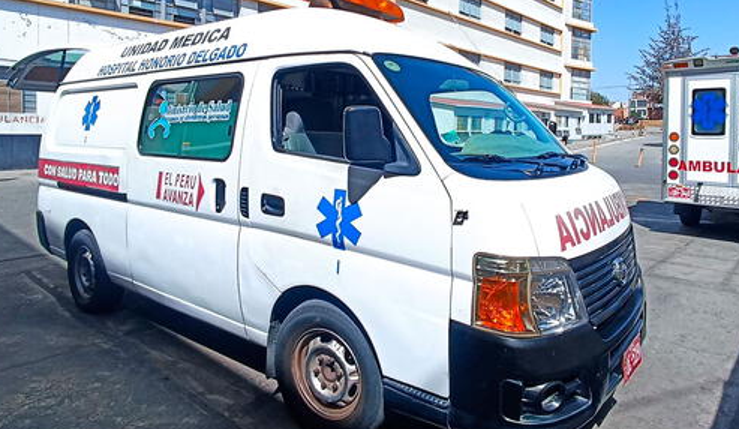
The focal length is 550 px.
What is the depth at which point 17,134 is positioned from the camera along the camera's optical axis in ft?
60.8

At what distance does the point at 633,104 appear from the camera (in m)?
74.5

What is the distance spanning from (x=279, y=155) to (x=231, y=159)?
0.44m

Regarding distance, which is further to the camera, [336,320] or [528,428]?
[336,320]

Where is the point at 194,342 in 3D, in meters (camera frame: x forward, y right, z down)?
(4.50, -1.43, 1.04)

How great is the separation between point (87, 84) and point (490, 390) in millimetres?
4584

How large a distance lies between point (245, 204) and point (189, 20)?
21.3m

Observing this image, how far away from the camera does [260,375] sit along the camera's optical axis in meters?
3.91

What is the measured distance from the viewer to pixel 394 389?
2.76 m

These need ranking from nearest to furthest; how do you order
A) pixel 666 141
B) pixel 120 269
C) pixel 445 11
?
pixel 120 269
pixel 666 141
pixel 445 11

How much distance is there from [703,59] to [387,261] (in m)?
8.09

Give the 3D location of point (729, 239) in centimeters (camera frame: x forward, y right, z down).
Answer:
(919, 592, 41)

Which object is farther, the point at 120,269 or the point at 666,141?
the point at 666,141

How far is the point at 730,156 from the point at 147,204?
27.8 feet

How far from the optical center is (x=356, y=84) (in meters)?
3.14

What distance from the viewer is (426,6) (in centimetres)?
3384

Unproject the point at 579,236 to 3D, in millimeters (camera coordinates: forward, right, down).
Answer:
(2718, 1025, 106)

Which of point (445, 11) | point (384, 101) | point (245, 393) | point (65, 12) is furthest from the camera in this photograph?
point (445, 11)

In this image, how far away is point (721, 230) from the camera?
996 centimetres

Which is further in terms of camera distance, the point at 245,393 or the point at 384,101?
the point at 245,393

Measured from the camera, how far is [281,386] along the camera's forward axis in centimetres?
332

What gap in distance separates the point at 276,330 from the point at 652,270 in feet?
18.6

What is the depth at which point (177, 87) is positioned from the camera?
410cm
